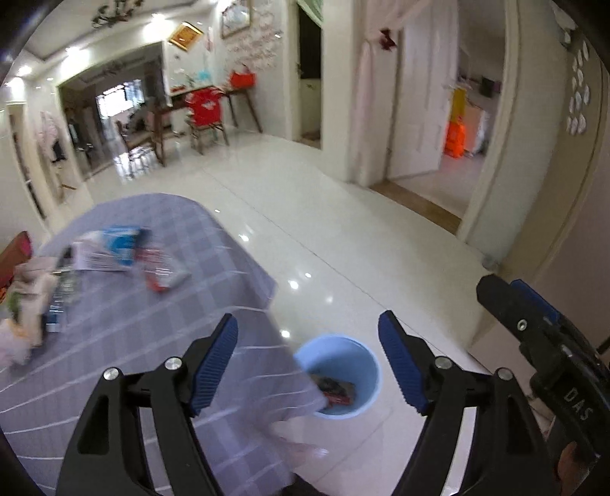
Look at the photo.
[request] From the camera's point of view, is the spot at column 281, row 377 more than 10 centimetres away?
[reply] yes
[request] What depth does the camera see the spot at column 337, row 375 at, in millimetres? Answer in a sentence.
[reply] The camera sees the spot at column 337, row 375 at a depth of 699 millimetres.
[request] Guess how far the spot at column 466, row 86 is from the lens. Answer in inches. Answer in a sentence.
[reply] The spot at column 466, row 86 lies at roughly 90.5 inches from the camera.
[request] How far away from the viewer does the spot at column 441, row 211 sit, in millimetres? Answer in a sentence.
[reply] Seen from the camera, the spot at column 441, row 211 lies at a depth of 1512 millimetres.
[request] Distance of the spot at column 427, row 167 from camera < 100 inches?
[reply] yes
